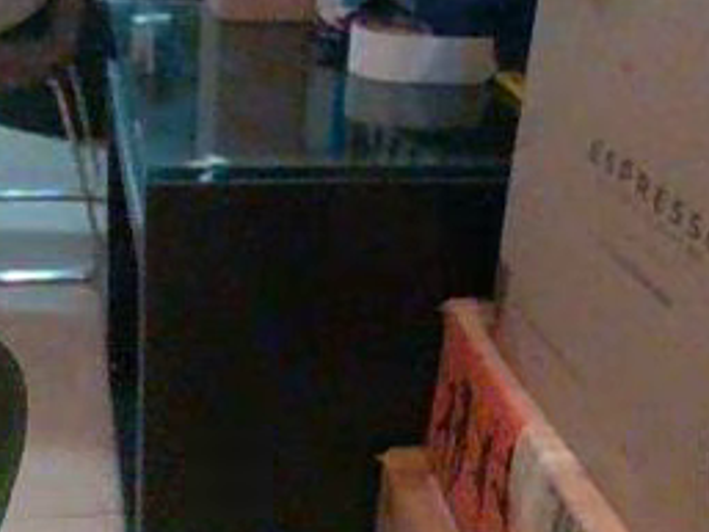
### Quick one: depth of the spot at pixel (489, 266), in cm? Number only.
89.1

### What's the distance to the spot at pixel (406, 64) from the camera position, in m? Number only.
1.003

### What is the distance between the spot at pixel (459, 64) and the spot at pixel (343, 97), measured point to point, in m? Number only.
0.119

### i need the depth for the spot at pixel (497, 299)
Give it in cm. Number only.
83.0

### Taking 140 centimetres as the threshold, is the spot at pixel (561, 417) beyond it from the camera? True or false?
False.

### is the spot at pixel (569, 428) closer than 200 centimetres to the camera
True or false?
True.

